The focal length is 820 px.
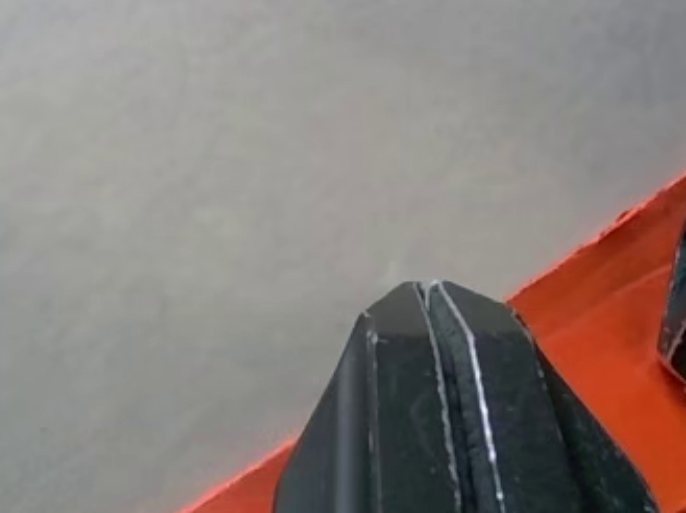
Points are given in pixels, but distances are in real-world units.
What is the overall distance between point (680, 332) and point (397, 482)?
0.06 meters

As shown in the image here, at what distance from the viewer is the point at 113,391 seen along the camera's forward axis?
0.10m

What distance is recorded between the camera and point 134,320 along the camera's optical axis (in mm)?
106

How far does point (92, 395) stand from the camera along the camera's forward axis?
3.96 inches

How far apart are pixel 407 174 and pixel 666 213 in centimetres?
3.9

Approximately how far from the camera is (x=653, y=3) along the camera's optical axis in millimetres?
144

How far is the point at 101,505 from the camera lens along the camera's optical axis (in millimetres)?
94

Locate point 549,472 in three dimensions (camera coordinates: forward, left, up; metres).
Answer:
(0.062, -0.016, -0.016)

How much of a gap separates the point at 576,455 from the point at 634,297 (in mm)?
54

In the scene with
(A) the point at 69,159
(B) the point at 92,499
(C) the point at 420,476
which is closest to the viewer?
(C) the point at 420,476

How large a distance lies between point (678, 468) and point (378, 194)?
5.4cm

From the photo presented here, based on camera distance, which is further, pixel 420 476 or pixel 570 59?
pixel 570 59

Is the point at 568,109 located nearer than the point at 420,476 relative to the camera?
No

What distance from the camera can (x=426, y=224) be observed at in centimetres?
11.7

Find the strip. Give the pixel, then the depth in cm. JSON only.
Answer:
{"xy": [580, 332], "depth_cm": 11.1}

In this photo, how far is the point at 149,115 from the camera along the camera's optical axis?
122 millimetres

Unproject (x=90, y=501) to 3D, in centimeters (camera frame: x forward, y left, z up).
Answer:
(9.4, 2.9, -2.8)

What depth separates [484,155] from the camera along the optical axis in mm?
124
